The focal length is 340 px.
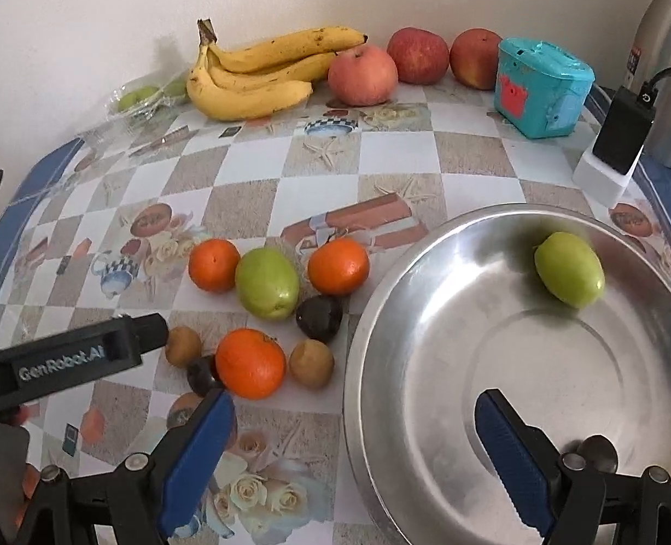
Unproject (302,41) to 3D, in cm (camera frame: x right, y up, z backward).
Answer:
(-4.2, 26.9, -32.1)

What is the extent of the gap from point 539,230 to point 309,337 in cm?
15.9

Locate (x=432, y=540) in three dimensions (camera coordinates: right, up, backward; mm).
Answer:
(43, -122, -113)

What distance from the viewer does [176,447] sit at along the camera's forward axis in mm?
76

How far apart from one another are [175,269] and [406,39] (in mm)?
335

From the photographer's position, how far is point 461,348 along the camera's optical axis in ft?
0.58

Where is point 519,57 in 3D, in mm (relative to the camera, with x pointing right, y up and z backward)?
(156, 195, -218)

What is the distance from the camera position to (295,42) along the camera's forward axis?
0.32 meters

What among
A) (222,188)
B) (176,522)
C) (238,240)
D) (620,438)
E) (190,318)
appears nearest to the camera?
(176,522)

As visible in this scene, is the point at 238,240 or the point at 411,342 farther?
the point at 238,240

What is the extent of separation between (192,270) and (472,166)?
0.23 m

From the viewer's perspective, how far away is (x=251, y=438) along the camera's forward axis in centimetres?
17.0

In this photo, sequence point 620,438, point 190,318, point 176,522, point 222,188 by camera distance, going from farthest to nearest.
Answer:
point 222,188 → point 190,318 → point 620,438 → point 176,522

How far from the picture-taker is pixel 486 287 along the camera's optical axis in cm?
19.4

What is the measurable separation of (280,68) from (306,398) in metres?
0.37

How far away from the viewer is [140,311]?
0.23 metres

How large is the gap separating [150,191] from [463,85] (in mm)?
371

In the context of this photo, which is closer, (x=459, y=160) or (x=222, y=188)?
(x=459, y=160)

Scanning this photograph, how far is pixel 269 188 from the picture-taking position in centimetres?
27.1

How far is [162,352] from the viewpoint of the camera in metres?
0.21

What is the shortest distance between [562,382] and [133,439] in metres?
0.28

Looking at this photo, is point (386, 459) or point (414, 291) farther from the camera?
point (414, 291)

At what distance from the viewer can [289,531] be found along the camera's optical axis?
138 mm
